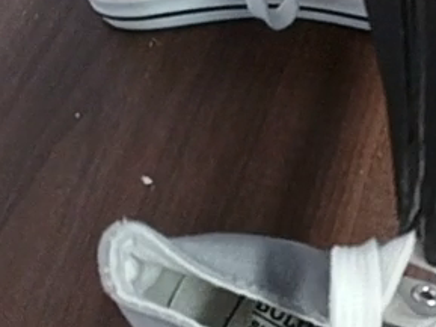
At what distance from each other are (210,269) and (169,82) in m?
0.128

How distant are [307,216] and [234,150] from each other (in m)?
0.042

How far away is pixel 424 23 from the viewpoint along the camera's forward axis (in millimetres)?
84

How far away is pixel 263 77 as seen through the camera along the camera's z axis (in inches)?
8.79

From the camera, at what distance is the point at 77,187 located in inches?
8.73

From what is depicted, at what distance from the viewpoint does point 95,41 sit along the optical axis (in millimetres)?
258

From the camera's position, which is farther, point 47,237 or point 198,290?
point 47,237

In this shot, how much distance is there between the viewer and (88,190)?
0.220 metres

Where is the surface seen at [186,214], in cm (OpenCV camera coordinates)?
(-1.3, 2.0, 20.4)

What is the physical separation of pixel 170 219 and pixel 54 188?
60 millimetres

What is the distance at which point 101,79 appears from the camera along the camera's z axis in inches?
9.64

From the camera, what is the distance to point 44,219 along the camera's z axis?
219 mm

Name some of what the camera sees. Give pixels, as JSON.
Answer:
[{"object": "white laces", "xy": [355, 300]}]

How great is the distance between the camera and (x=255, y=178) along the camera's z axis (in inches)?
8.01

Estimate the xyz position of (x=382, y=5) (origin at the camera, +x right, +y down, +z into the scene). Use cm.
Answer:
(3.3, -3.2, 9.5)

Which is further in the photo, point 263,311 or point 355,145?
point 355,145

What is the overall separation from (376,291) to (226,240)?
0.177ft

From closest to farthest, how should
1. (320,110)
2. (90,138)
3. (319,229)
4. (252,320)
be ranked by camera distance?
(252,320), (319,229), (320,110), (90,138)
